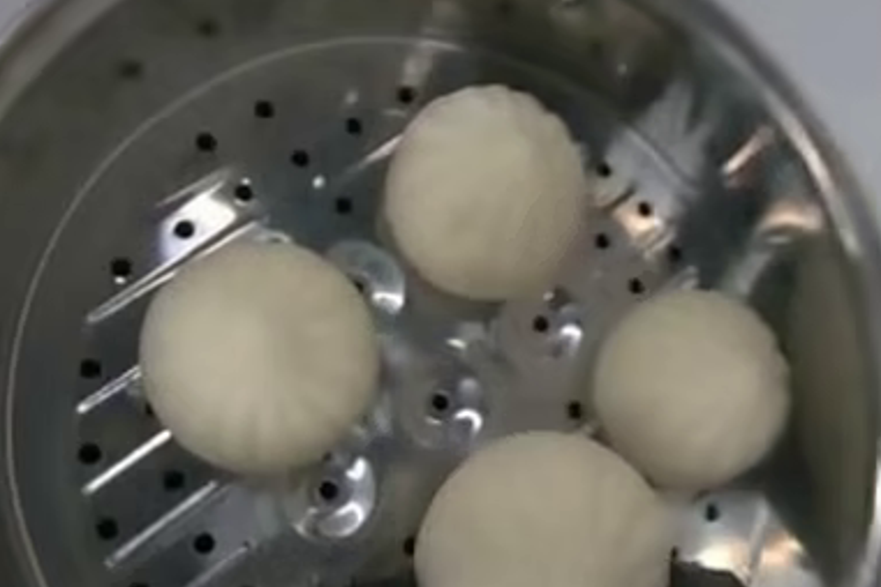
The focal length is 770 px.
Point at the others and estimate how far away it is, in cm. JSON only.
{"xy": [484, 190], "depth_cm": 24.9}
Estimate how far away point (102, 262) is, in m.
0.26
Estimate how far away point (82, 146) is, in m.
0.24
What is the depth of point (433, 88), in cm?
29.5
